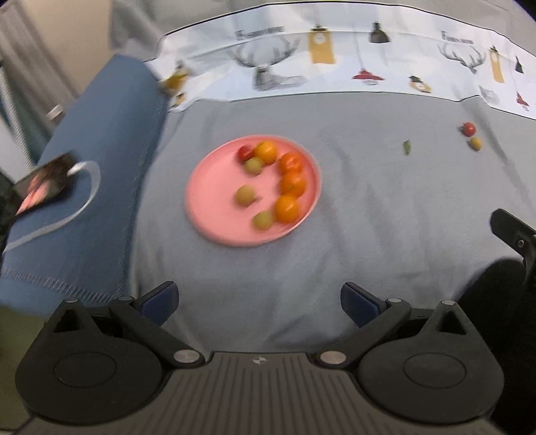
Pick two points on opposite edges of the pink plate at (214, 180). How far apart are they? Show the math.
True span ≈ 20.4 cm
Edges: (191, 221), (314, 159)
Span in the image = √((314 - 191)² + (221 - 159)²) = 138 px
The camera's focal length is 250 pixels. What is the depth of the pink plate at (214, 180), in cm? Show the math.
Distance = focal length × true span / span in the image = 250 × 20.4 / 138 = 37.0 cm
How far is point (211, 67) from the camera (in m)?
0.57
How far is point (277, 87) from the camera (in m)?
0.51
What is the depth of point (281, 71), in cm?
52.6
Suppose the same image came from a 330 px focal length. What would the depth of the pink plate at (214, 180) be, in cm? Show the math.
Distance = focal length × true span / span in the image = 330 × 20.4 / 138 = 48.8 cm
